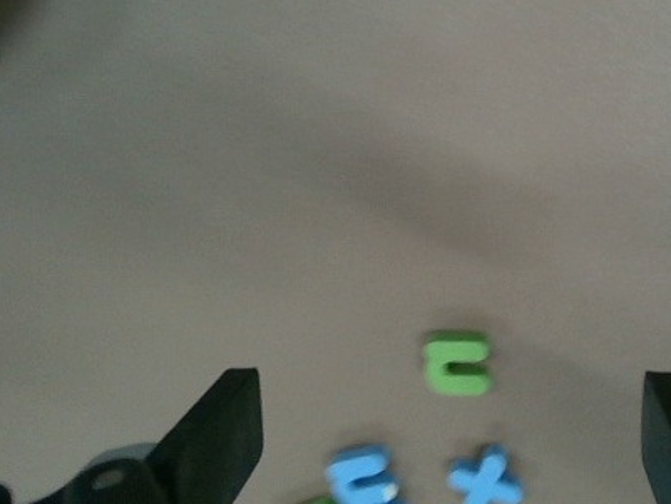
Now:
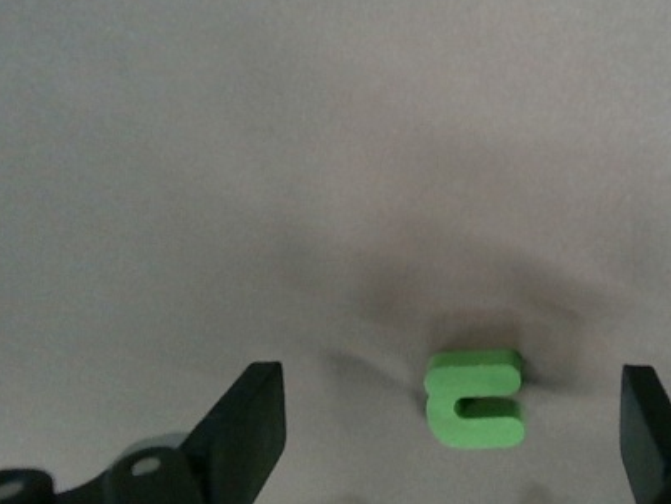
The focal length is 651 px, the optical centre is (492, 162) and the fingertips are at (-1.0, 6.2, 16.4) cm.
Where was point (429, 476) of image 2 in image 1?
[425, 412]
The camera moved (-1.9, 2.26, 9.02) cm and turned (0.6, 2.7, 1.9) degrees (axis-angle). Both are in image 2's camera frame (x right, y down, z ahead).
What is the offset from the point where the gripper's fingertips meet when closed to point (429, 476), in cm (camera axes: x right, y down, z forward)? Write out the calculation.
In image 1: (425, 412)
Lens distortion: small
Corrected for the turn = (425, 412) rotated by (-0.6, -2.7, -1.9) degrees = (402, 424)
Disparity in y = 424 - 476 = -52 px
Pixels from centre = 424 - 162 = 262 px
Depth = (focal length * move down - pixels from centre * move ahead) / disparity = (651 * 2.26 - 262 * 9.02) / (-52) = (1471.26 - 2363.24) / (-52) = -891.98 / (-52) = 17.2 cm
Right of the camera = (x - centre x) * depth / focal length = (429 - 492) * 17.2 / 651 = -1.7 cm
Down from the camera = (y - centre y) * depth / focal length = (476 - 162) * 17.2 / 651 = 8.3 cm
From the fingertips = (right, down, depth) - fingertips = (-1.7, 8.3, 17.2) - (-1.0, 6.2, 16.4) = (-0.7, 2.1, 0.8) cm
Between the fingers? no
